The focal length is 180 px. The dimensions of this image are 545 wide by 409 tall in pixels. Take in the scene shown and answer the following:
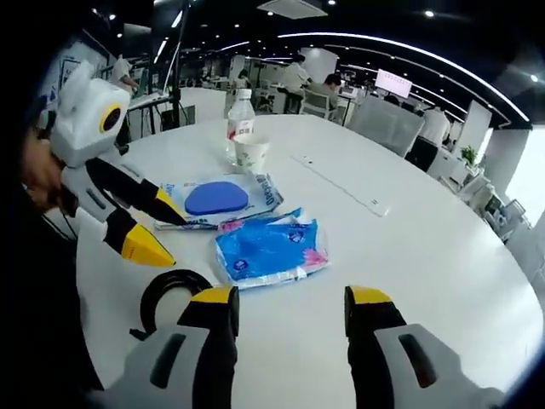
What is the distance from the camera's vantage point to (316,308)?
0.197 meters

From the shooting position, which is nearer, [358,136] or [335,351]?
[335,351]

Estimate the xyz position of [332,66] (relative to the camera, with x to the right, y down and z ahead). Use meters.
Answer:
(1.296, -4.114, 3.950)

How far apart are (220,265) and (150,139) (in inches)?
24.08

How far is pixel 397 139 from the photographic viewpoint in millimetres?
828

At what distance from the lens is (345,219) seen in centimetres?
33.3

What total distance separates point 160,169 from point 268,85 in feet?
16.185

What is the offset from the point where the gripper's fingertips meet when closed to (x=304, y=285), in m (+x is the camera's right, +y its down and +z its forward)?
(0.010, 0.046, 0.093)

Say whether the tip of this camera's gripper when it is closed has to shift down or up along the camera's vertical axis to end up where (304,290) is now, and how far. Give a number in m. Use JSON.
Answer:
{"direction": "down", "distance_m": 0.051}

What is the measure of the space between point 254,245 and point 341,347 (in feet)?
0.555

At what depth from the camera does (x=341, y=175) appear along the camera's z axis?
46.1cm

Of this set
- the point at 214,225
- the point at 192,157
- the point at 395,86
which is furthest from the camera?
the point at 395,86

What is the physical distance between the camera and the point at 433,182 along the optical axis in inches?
25.45

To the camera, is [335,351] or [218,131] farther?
[218,131]

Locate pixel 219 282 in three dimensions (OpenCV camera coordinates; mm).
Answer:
(-86, 93, 201)

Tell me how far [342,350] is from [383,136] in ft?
3.475

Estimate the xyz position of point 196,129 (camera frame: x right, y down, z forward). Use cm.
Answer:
(-35.3, -30.2, 58.5)

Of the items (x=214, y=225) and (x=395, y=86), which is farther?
(x=395, y=86)

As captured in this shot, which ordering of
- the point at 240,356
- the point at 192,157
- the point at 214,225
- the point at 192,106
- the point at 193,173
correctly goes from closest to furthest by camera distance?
the point at 240,356, the point at 214,225, the point at 193,173, the point at 192,157, the point at 192,106

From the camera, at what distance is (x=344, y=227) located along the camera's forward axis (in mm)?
314

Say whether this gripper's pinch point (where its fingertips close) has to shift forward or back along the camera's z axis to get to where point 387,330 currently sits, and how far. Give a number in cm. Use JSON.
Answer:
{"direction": "back", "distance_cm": 7.2}

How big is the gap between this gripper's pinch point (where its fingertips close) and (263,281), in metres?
0.099

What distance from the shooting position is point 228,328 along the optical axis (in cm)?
6.9

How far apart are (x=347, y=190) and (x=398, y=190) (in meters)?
0.207

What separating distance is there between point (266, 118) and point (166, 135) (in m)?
0.463

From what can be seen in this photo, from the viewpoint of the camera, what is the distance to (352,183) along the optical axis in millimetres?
441

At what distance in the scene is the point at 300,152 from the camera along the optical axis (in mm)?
530
